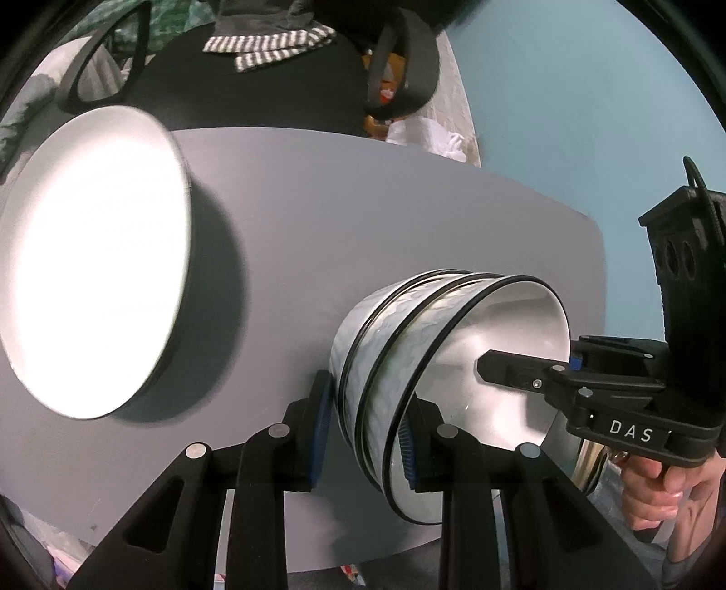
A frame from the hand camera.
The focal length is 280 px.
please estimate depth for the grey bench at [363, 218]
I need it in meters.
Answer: 0.184 meters
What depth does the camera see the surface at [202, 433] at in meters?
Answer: 0.151 meters
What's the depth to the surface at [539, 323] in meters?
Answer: 0.132 meters
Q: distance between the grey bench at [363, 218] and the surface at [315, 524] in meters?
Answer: 0.247 meters
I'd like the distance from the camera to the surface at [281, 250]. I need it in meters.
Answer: 0.167 meters
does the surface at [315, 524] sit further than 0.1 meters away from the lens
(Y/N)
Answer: Y
